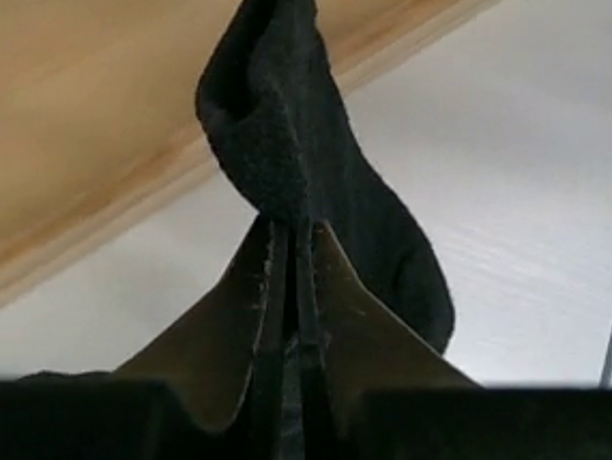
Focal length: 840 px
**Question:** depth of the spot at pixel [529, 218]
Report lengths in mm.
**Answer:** around 464 millimetres

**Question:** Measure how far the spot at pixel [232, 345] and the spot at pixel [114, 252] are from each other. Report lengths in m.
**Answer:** around 0.373 metres

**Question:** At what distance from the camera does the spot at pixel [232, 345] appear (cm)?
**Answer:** around 8.9 centimetres

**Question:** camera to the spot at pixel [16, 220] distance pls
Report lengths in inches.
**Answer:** around 17.5 inches

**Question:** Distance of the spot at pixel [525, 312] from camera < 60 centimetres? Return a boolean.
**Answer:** true

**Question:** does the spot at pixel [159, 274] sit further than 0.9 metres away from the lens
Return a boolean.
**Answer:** false

